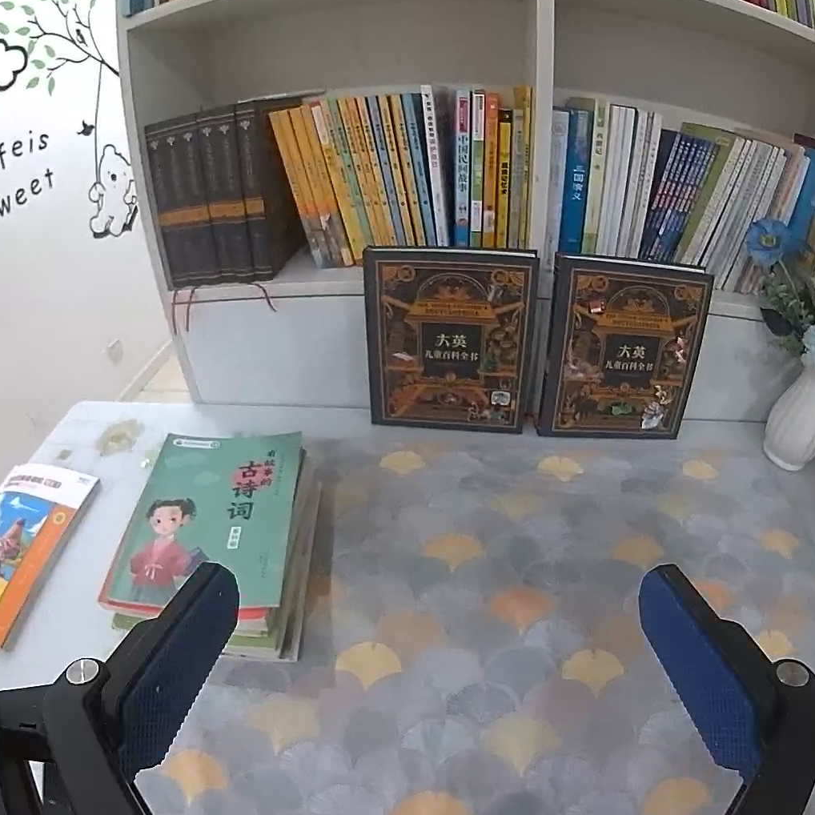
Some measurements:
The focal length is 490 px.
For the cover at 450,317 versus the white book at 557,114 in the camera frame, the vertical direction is down.
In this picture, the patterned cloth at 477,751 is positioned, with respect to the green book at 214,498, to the right.
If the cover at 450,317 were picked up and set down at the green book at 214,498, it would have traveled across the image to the left.
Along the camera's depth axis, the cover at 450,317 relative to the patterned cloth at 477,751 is farther.
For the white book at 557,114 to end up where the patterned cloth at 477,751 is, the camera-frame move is 105 mm left, 604 mm down and 142 mm back.
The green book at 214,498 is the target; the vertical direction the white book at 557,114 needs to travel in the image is down.
